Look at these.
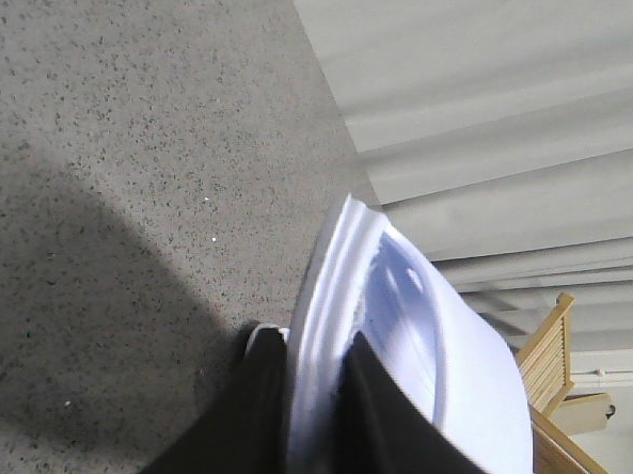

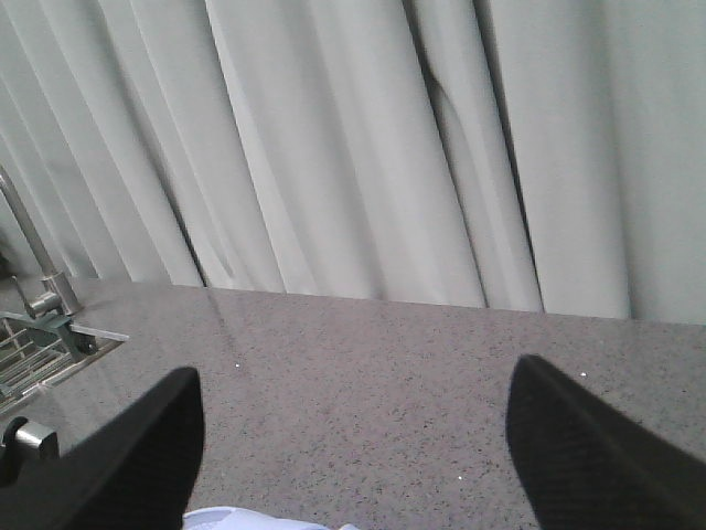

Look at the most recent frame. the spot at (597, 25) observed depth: 520 millimeters
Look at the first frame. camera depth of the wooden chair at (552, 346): 1031 millimeters
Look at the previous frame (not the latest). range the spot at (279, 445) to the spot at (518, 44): 627 millimeters
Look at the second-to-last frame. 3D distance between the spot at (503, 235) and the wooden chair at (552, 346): 281 millimeters
